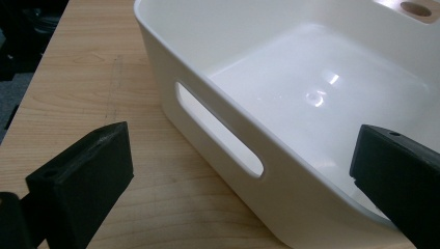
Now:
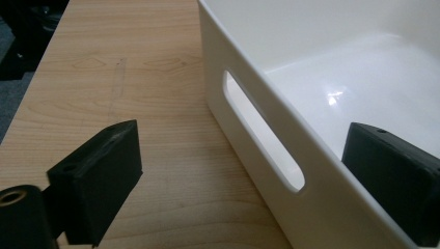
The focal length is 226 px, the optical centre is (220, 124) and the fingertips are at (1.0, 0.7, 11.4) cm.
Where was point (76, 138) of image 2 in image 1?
[78, 124]
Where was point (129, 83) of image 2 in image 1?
[126, 77]
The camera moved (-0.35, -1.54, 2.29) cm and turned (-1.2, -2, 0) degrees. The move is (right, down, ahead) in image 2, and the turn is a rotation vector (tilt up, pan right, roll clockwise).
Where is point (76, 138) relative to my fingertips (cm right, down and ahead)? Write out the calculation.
Match in image 1: (78, 124)
Lens distortion: small
Corrected for the turn = (78, 124) rotated by (1.2, 2, 0) degrees = (89, 119)
Parallax in y = 119 − 138 = -19 px
Pixels from centre = 119 − 124 = -5 px
Depth = (focal length × move down − pixels from centre × move ahead) / parallax = (226 × (-1.54) − (-5) × 2.29) / (-19) = (-348.04 − (-11.45)) / (-19) = -336.59 / (-19) = 17.7 cm
Right of the camera = (x − centre x) × depth / focal length = (76 − 220) × 17.7 / 226 = -11.3 cm
Down from the camera = (y − centre y) × depth / focal length = (138 − 124) × 17.7 / 226 = 1.1 cm
Offset = (right, down, depth) − fingertips = (-11.3, 1.1, 17.7) − (1.0, 0.7, 11.4) = (-12.3, 0.4, 6.3) cm
Between the fingers? no
